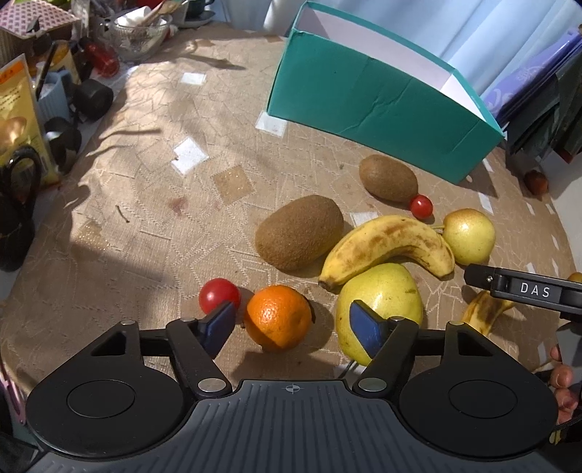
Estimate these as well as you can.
<question>Horizontal direction for moving the banana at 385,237 to the cherry tomato at 219,289? (left/right)</question>
<answer>left</answer>
<question>Quick one: in the image, is the banana right of the orange at 277,316 or left of it?</question>
<answer>right</answer>
<question>I'm curious, is the orange at 277,316 wider than 10 cm?</question>
<answer>nope</answer>
<question>Is the kiwi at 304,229 wider than a width of 3 cm?</question>
<answer>yep</answer>
<question>Ignoring left and right, is the kiwi up or down from the orange at 277,316 in the picture?</question>
<answer>up</answer>
<question>On screen, must the banana move down or up to reach the orange at 277,316?</question>
<answer>down</answer>
<question>Please state how far the cherry tomato at 219,289 has to travel left/right, up/down and forward/back, in directions relative to the camera, to get to the kiwi at 304,229.</question>
<answer>right by 5.6 cm, then up by 4.0 cm, then forward by 2.2 cm</answer>
